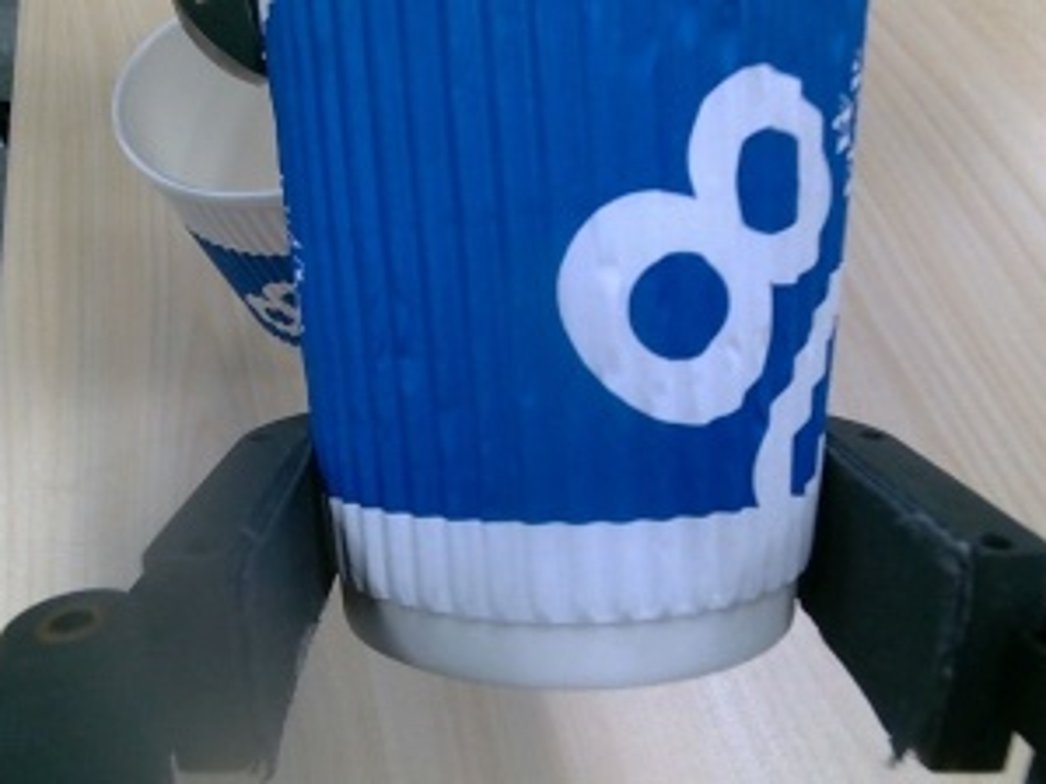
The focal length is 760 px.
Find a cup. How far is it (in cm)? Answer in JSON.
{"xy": [561, 316], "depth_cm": 6.4}
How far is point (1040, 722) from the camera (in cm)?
6.7
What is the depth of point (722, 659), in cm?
7.6
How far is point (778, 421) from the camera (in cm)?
7.2
